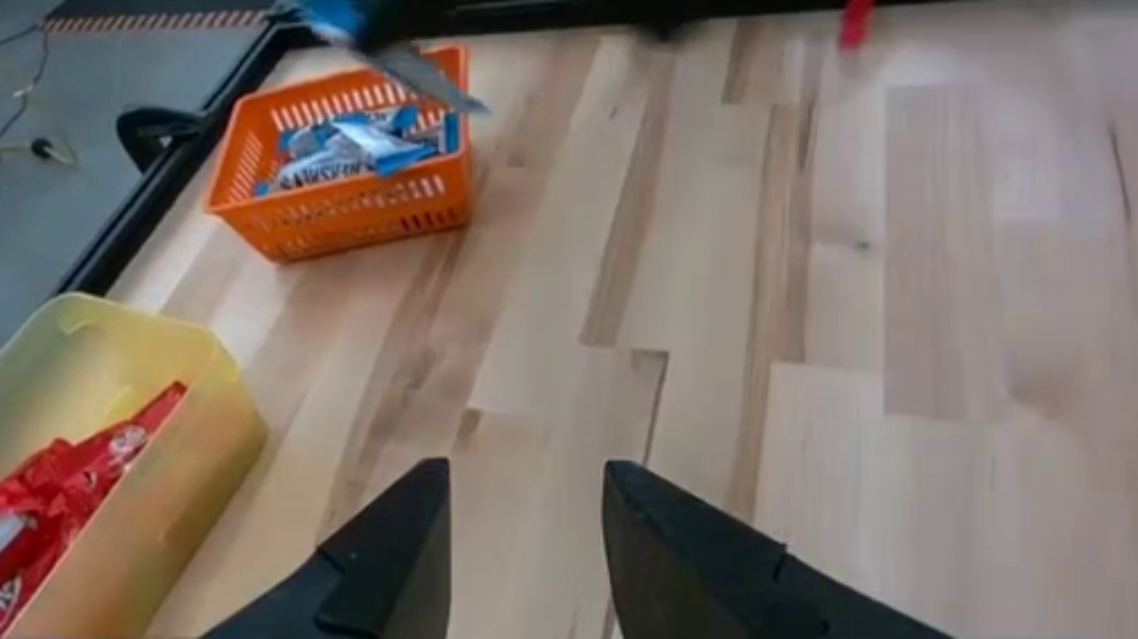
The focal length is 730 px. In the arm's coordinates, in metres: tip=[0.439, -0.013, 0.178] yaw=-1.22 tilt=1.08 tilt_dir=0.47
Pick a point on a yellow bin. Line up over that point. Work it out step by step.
Yellow bin: at (98, 355)
Spot straight below the gripper: below the picture
Gap right in the picture ≈ -0.248 m
Gap up in the picture ≈ 0.205 m
Picture right, in the arm's axes = (cos(yaw), sin(yaw)) = (cos(-1.22), sin(-1.22)) = (0.344, -0.939)
Picture up, in the arm's axes = (-sin(yaw), cos(yaw)) = (0.939, 0.344)
Move = gap right * picture right + gap up * picture up = -0.248 * (0.344, -0.939) + 0.205 * (0.939, 0.344) = (0.107, 0.303) m
Goal = tip + move = (0.439, -0.013) + (0.107, 0.303) = (0.546, 0.290) m
Length of the move = sqrt(0.107^2 + 0.303^2) = 0.321 m
Lined up before the move (within 0.02 m)? 0.321 >= 0.02, so no
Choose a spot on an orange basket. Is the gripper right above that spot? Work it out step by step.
Orange basket: at (317, 220)
Spot straight below the gripper: below the picture
Gap right in the picture ≈ -0.126 m
Gap up in the picture ≈ 0.273 m
Picture right, in the arm's axes = (cos(yaw), sin(yaw)) = (cos(-1.22), sin(-1.22)) = (0.344, -0.939)
Picture up, in the arm's axes = (-sin(yaw), cos(yaw)) = (0.939, 0.344)
Move = gap right * picture right + gap up * picture up = -0.126 * (0.344, -0.939) + 0.273 * (0.939, 0.344) = (0.213, 0.212) m
Goal = tip + move = (0.439, -0.013) + (0.213, 0.212) = (0.652, 0.199) m
Length of the move = sqrt(0.213^2 + 0.212^2) = 0.301 m
Lined up (within 0.02 m)? 0.301 >= 0.02, so no
